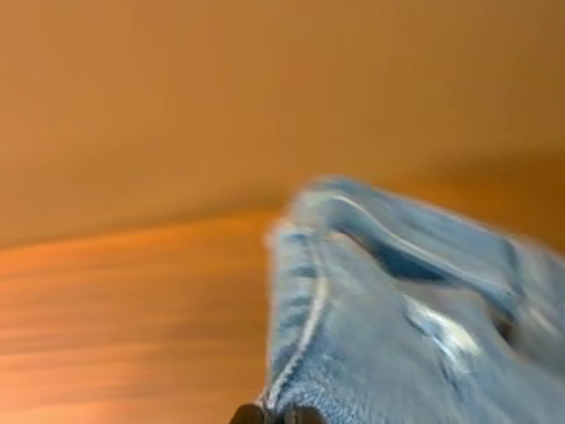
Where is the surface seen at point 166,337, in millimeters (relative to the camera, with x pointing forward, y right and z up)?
(411, -77, -84)

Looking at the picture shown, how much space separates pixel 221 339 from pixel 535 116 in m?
0.252

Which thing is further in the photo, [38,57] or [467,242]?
[467,242]

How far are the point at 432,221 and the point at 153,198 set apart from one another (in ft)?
0.651

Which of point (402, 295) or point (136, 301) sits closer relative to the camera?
point (402, 295)

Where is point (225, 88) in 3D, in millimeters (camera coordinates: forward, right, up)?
(367, -34, 74)

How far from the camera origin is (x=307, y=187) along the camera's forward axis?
1.476ft

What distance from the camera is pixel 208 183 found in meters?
0.439

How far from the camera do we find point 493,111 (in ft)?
1.304

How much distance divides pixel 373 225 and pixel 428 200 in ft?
0.168

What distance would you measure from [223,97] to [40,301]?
0.691 ft

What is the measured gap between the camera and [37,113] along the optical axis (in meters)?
0.374

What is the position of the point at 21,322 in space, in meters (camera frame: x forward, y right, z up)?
(0.442, -0.188, -0.080)

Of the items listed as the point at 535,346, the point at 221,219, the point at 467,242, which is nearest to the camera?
the point at 535,346

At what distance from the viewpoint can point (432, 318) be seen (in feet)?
1.161

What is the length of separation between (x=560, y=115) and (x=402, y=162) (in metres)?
0.106

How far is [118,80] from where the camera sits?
0.356 meters

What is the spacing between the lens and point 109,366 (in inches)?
16.02

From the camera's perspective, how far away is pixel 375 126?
15.82 inches

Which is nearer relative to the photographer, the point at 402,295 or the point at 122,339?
the point at 402,295

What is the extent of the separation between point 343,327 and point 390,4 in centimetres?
19.0

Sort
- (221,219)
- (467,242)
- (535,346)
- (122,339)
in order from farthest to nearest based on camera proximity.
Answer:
(221,219) > (122,339) > (467,242) > (535,346)

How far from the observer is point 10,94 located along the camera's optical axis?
1.181 feet
